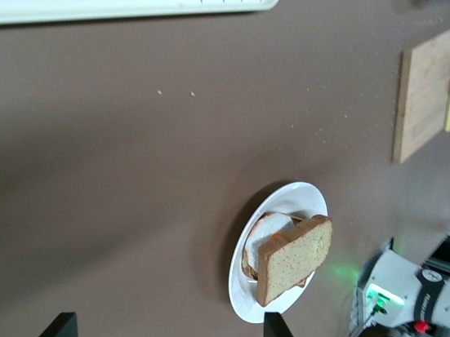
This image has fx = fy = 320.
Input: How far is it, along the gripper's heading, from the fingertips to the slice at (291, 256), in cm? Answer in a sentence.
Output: Along the gripper's pointing direction, the slice at (291, 256) lies ahead of the fingertips by 26.4 centimeters.
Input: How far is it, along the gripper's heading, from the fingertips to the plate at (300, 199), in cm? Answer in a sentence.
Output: Along the gripper's pointing direction, the plate at (300, 199) lies ahead of the fingertips by 31.4 centimeters.
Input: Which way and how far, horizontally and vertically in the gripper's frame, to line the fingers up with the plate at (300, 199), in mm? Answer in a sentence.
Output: The in-plane displacement from the gripper axis to the plate at (300, 199) amounts to 173 millimeters right and 35 millimeters up.
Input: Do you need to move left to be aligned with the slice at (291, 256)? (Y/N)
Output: N
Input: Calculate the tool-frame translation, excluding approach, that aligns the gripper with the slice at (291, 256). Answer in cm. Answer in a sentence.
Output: In gripper coordinates, pointing the fingers straight at the slice at (291, 256) calls for a shift of 14.6 centimeters right and 3.9 centimeters down.
